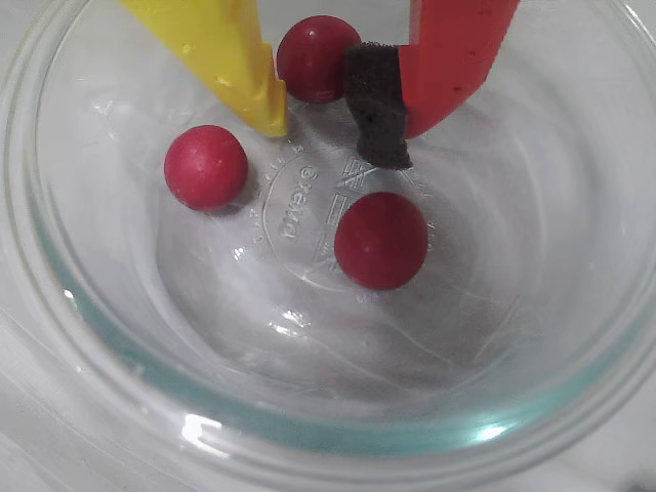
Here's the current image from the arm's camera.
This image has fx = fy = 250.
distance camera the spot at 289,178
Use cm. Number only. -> 11.1
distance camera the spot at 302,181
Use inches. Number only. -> 4.3
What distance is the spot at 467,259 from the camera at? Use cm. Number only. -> 10.9
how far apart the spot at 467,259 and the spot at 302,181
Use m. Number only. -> 0.079
